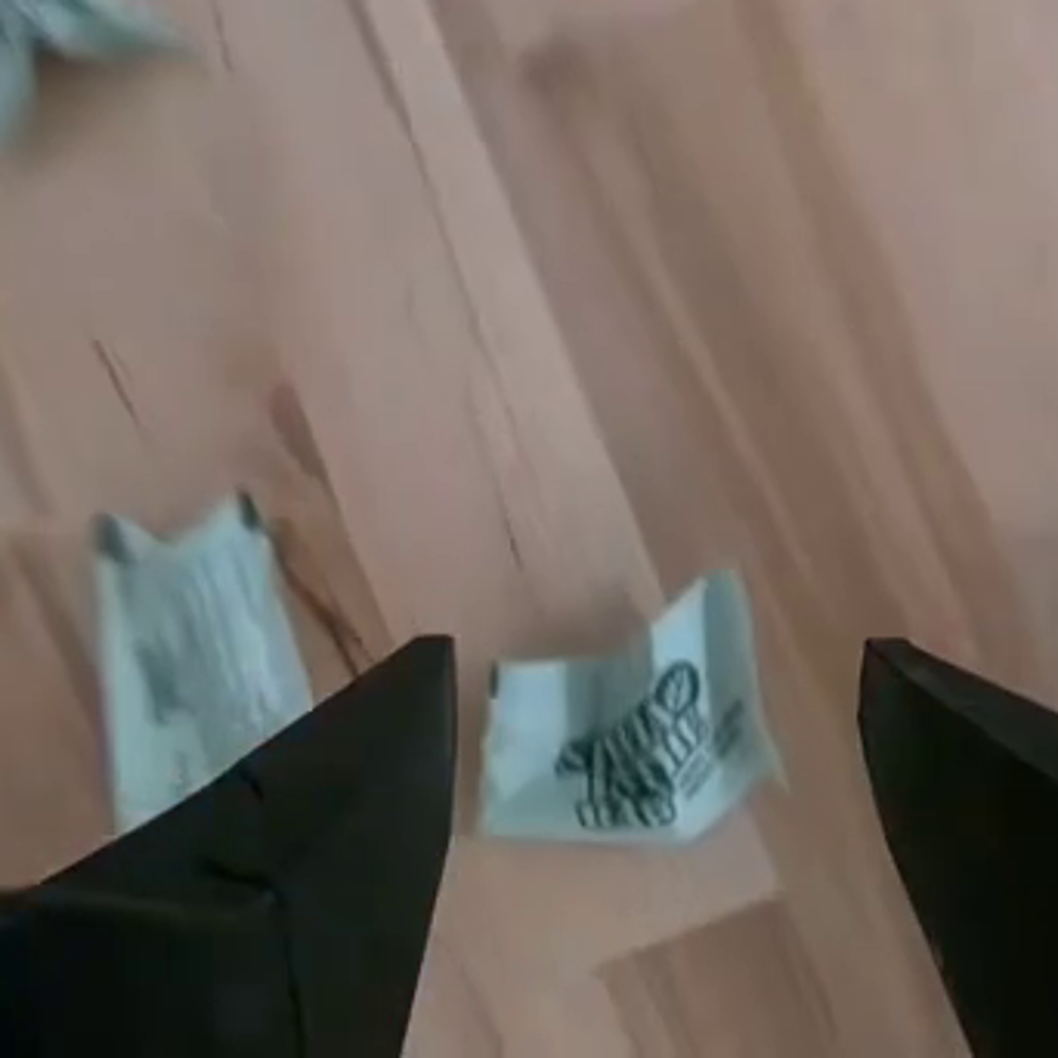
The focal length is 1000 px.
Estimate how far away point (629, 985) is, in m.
0.170
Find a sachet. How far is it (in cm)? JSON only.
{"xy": [626, 753], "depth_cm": 16.9}
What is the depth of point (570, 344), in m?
0.173
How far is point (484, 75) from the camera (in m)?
0.174
